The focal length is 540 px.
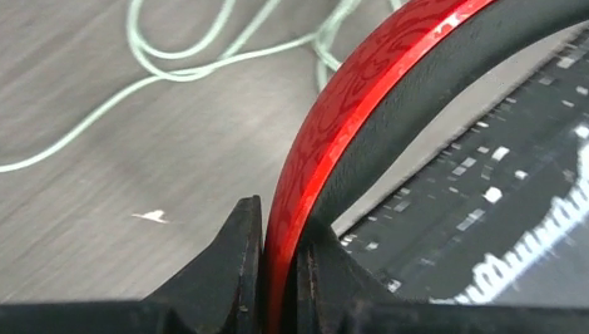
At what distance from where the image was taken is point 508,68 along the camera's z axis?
1.399 ft

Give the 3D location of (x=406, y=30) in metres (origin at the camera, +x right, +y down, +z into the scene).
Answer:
(0.021, -0.026, 0.102)

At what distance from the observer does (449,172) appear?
428 mm

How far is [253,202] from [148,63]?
25.6cm

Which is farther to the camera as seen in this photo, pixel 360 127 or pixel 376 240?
pixel 376 240

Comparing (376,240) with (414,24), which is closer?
(414,24)

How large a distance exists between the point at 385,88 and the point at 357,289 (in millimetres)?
36

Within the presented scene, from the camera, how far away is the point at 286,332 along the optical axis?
102 mm

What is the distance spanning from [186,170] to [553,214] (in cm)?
30.6

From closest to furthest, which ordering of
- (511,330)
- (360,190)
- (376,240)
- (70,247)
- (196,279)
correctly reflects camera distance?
1. (511,330)
2. (196,279)
3. (360,190)
4. (70,247)
5. (376,240)

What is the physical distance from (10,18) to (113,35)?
0.205 ft

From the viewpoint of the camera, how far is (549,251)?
46.4 centimetres

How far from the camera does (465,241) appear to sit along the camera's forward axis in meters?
0.441

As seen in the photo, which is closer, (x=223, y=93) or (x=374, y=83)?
(x=374, y=83)

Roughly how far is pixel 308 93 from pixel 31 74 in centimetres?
18.5

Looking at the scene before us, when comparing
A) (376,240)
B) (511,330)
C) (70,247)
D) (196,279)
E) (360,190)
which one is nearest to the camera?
(511,330)

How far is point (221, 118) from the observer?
1.235 ft

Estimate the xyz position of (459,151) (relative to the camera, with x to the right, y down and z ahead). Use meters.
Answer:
(0.130, -0.013, 0.427)

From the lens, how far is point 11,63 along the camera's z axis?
0.337 m

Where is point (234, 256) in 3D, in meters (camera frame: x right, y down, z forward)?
(-0.010, 0.015, 0.094)

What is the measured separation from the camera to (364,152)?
0.102 meters

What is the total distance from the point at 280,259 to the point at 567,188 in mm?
422

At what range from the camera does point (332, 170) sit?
0.100 metres
